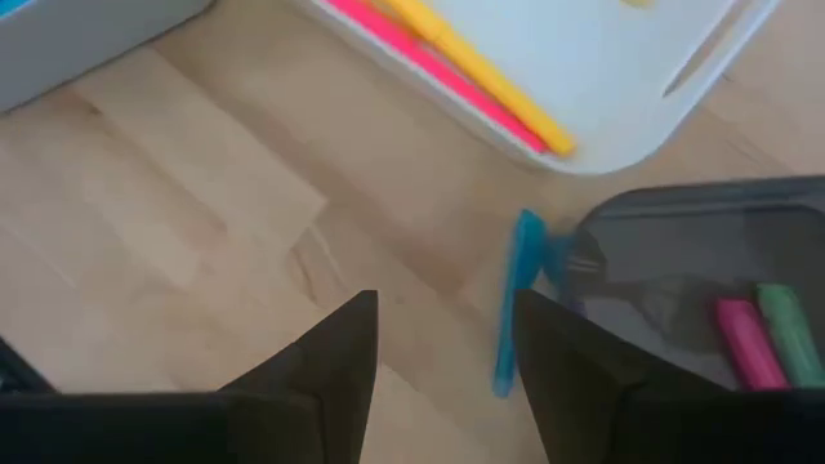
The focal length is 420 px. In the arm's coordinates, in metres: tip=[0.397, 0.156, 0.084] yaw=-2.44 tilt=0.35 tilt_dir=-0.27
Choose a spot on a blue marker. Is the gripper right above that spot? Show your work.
Blue marker: at (524, 254)
Spot straight below the gripper: (470, 260)
Gap right in the picture: about 0.024 m
Gap up in the picture: about 0.004 m
Picture right, in the arm's axes = (cos(yaw), sin(yaw)) = (cos(-2.44), sin(-2.44)) = (-0.764, -0.645)
Picture up, in the arm's axes = (-sin(yaw), cos(yaw)) = (0.645, -0.764)
Move = gap right * picture right + gap up * picture up = 0.024 * (-0.764, -0.645) + 0.004 * (0.645, -0.764) = (-0.016, -0.019) m
Goal = tip + move = (0.397, 0.156) + (-0.016, -0.019) = (0.381, 0.137) m
Distance to move = sqrt((-0.016)^2 + (-0.019)^2) = 0.025 m
Lined up (within 0.02 m)? 0.025 >= 0.02, so no
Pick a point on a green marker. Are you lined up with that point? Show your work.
Green marker: at (789, 333)
Spot straight below the gripper: (470, 260)
Gap right in the picture: about 0.131 m
Gap up in the picture: about -0.025 m
Picture right, in the arm's axes = (cos(yaw), sin(yaw)) = (cos(-2.44), sin(-2.44)) = (-0.764, -0.645)
Picture up, in the arm's axes = (-sin(yaw), cos(yaw)) = (0.645, -0.764)
Move = gap right * picture right + gap up * picture up = 0.131 * (-0.764, -0.645) + (-0.025) * (0.645, -0.764) = (-0.116, -0.065) m
Goal = tip + move = (0.397, 0.156) + (-0.116, -0.065) = (0.281, 0.091) m
Distance to move = sqrt((-0.116)^2 + (-0.065)^2) = 0.133 m
Lined up (within 0.02 m)? 0.133 >= 0.02, so no
